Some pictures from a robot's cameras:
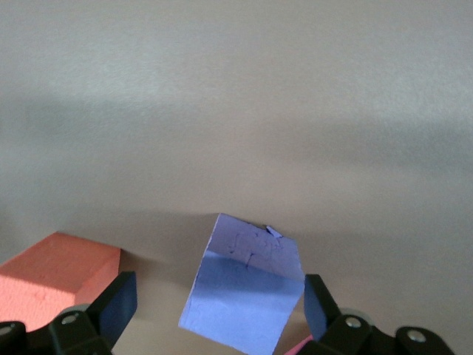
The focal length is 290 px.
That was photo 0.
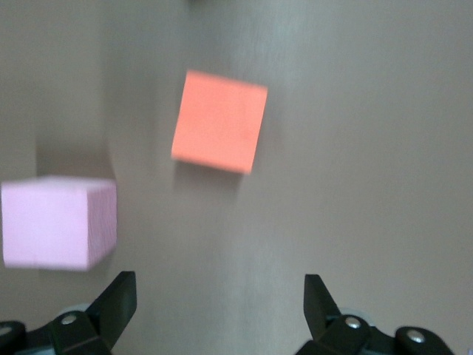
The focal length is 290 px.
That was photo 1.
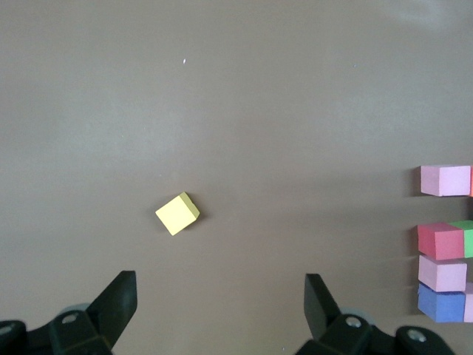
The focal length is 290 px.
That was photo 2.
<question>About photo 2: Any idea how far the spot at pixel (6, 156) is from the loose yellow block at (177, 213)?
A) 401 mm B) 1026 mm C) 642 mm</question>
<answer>A)</answer>
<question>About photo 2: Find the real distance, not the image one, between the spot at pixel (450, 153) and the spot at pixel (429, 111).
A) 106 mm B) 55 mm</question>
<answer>A)</answer>
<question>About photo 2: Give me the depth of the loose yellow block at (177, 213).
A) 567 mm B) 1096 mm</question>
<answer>A)</answer>
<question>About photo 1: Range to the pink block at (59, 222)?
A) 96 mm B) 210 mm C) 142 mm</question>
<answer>B)</answer>
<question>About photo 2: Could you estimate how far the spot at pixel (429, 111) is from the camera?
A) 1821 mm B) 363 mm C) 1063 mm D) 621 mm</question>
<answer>D)</answer>
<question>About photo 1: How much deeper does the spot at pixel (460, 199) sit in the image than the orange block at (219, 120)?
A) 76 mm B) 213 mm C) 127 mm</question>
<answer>A)</answer>
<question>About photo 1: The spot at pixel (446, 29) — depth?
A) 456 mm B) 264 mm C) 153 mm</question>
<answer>B)</answer>
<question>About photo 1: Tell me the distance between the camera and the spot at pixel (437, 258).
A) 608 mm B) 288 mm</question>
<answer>B)</answer>
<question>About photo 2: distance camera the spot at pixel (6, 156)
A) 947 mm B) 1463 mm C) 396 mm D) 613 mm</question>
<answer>D)</answer>
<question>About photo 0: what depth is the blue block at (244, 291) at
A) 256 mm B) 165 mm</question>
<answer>B)</answer>
